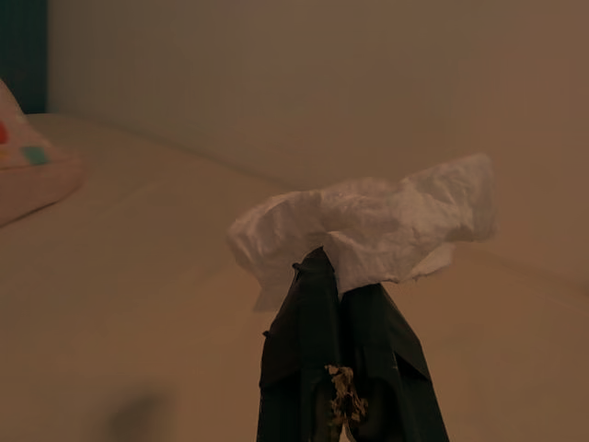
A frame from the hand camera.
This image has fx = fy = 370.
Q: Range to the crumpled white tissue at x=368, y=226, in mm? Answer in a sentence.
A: I'd estimate 88 millimetres.
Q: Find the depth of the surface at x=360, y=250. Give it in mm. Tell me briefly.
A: Estimated at 83 millimetres.
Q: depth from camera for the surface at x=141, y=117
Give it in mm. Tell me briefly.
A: Depth: 853 millimetres.
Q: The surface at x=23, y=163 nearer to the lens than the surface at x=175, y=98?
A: yes
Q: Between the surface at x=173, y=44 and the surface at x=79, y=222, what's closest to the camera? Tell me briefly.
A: Closer: the surface at x=79, y=222
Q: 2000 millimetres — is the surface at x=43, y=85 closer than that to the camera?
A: yes
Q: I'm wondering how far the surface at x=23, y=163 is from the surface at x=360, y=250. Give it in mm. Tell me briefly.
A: About 537 millimetres, straight-line.
